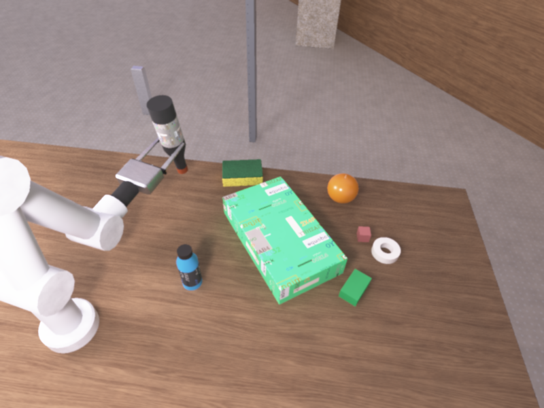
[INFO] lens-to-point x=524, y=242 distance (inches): 75.1
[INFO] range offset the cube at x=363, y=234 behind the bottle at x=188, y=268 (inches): 5.8
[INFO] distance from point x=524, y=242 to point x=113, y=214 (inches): 80.3
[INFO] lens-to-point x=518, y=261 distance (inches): 71.8
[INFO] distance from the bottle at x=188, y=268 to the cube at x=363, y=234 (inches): 16.7
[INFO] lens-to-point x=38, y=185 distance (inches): 21.8
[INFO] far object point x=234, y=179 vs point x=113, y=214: point x=234, y=179
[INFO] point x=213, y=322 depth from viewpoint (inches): 29.3
